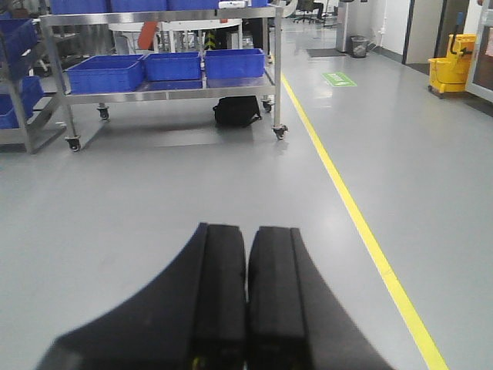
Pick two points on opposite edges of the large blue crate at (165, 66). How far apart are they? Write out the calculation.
Physical span ≈ 39.0 cm
Opposite edges: (146, 68), (200, 65)
Span in pixels = √((200 − 146)² + (68 − 65)²) = 54 px
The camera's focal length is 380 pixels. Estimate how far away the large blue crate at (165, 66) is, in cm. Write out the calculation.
Distance = focal length × physical span / span in pixels = 380 × 39.0 / 54 = 274.4 cm
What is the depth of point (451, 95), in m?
3.562
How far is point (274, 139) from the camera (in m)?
2.644
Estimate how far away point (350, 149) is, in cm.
246.3
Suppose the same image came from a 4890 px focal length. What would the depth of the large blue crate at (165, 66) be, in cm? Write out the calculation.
Distance = focal length × physical span / span in pixels = 4890 × 39.0 / 54 = 3531.7 cm
